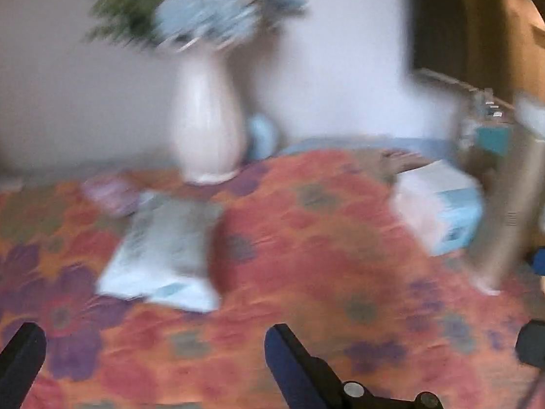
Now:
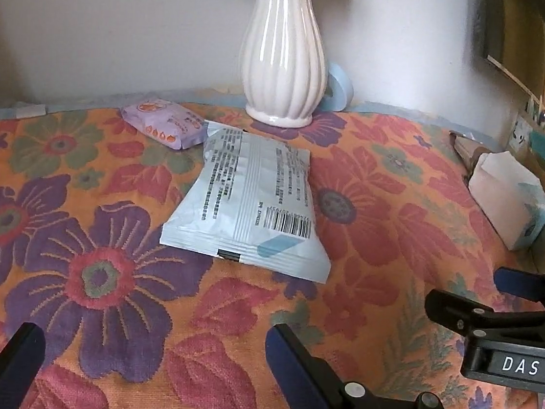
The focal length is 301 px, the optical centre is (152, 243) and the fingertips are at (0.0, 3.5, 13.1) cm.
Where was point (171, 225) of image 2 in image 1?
[106, 279]
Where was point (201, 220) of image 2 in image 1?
[121, 275]
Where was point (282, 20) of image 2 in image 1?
[200, 92]
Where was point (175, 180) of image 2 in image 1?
[114, 244]
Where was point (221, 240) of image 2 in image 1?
[136, 287]
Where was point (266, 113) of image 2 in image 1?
[197, 173]
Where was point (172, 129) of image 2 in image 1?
[116, 200]
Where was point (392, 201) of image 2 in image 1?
[297, 236]
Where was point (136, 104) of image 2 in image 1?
[91, 179]
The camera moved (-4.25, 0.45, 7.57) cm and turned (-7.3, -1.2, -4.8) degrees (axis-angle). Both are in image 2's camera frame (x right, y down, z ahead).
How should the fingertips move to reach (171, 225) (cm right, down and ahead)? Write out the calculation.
In image 1: (106, 279)
Lens distortion: small
Without the rotation = (106, 279) rotated by (7.3, 1.2, 4.8) degrees = (111, 237)
Parallax in x = 111 - 171 = -60 px
Pixels from centre = 111 - 152 = -41 px
Depth = (focal length * move right - pixels from centre * move ahead) / parallax = (301 * (-4.25) - (-41) * 7.57) / (-60) = (-1279.25 - (-310.37)) / (-60) = -968.88 / (-60) = 16.1 cm
Right of the camera = (x - centre x) * depth / focal length = (171 - 152) * 16.1 / 301 = 1.0 cm
Down from the camera = (y - centre y) * depth / focal length = (225 - 243) * 16.1 / 301 = -1.0 cm
From the fingertips = (right, down, depth) - fingertips = (1.0, -1.0, 16.1) - (0.0, 3.5, 13.1) = (1.0, -4.5, 3.0) cm
If I closed now, would that point be between the fingertips? no
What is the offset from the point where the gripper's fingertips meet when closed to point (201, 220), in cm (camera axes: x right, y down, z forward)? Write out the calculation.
In image 1: (121, 275)
Lens distortion: small
Without the rotation = (121, 275) rotated by (7.3, 1.2, 4.8) degrees = (127, 234)
Parallax in x = 127 - 201 = -74 px
Pixels from centre = 127 - 152 = -25 px
Depth = (focal length * move right - pixels from centre * move ahead) / parallax = (301 * (-4.25) - (-25) * 7.57) / (-74) = (-1279.25 - (-189.25)) / (-74) = -1090 / (-74) = 14.7 cm
Right of the camera = (x - centre x) * depth / focal length = (201 - 152) * 14.7 / 301 = 2.4 cm
Down from the camera = (y - centre y) * depth / focal length = (220 - 243) * 14.7 / 301 = -1.1 cm
From the fingertips = (right, down, depth) - fingertips = (2.4, -1.1, 14.7) - (0.0, 3.5, 13.1) = (2.4, -4.6, 1.6) cm
If I closed now, would that point be between the fingertips? no
